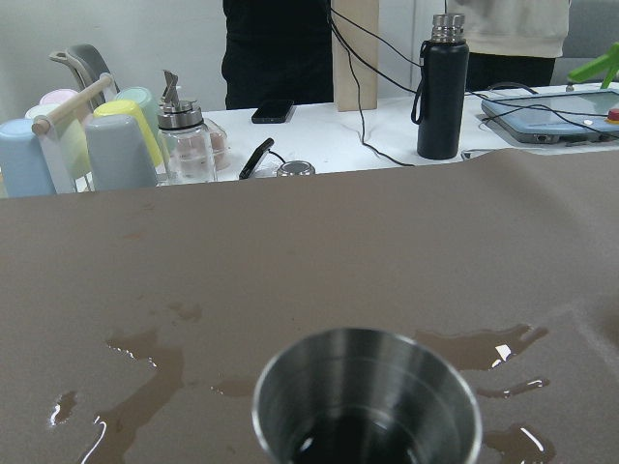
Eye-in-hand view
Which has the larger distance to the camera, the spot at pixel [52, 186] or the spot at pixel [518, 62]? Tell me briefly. The spot at pixel [518, 62].
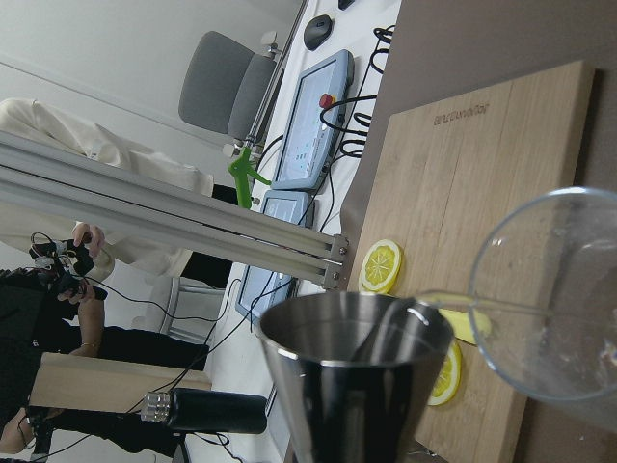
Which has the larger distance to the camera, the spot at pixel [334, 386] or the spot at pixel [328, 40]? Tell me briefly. The spot at pixel [328, 40].
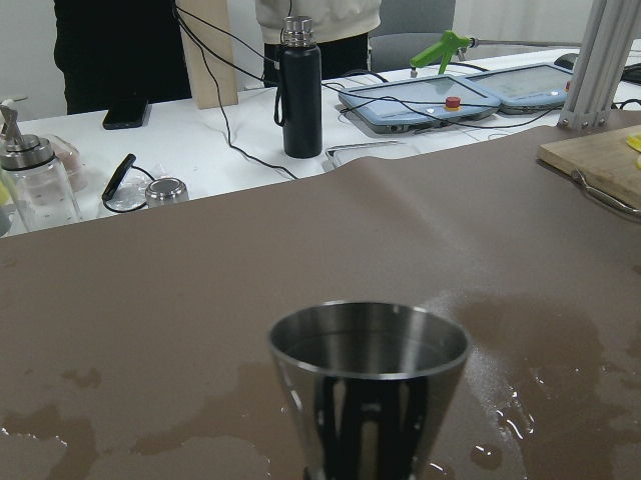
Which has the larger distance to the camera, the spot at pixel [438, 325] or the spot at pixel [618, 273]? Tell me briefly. The spot at pixel [618, 273].
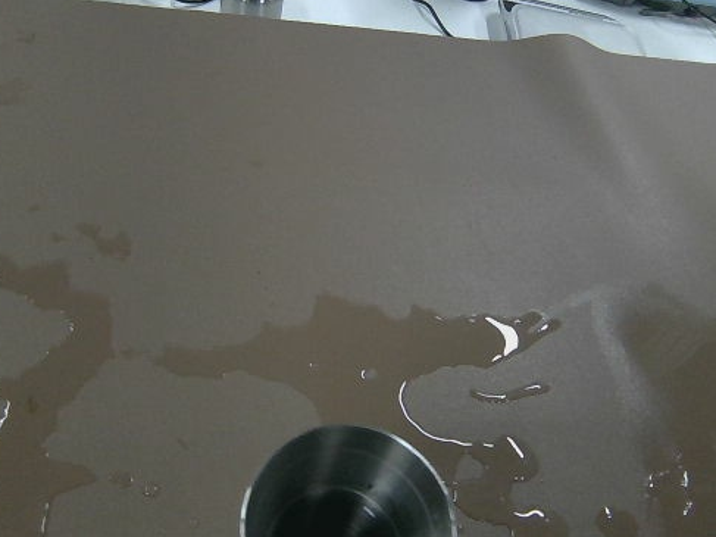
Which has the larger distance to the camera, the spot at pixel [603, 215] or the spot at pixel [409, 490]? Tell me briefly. The spot at pixel [603, 215].
